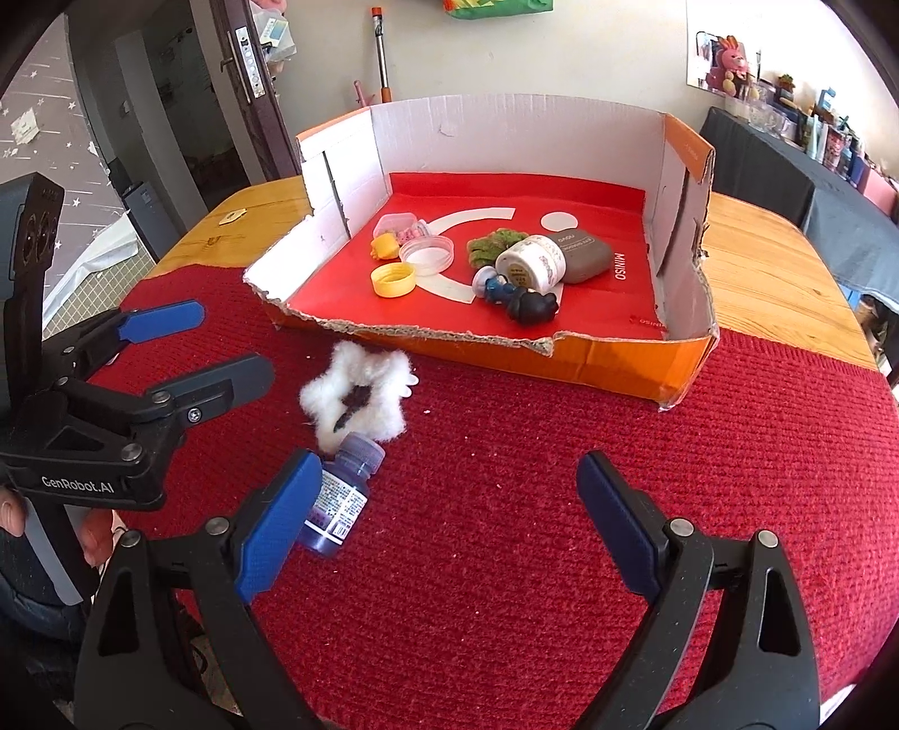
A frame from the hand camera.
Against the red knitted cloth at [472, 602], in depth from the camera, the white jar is farther.
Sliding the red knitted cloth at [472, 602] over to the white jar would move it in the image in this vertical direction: up.
